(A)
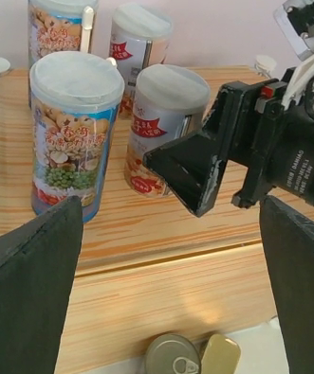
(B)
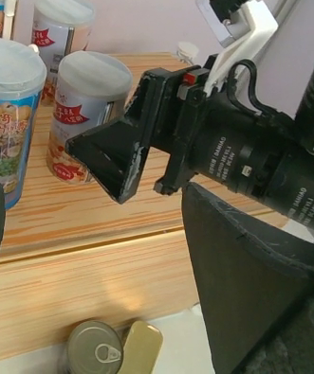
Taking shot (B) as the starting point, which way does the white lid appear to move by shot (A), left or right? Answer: Right
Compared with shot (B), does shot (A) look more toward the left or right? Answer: Left
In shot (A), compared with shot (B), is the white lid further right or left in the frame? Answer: Right
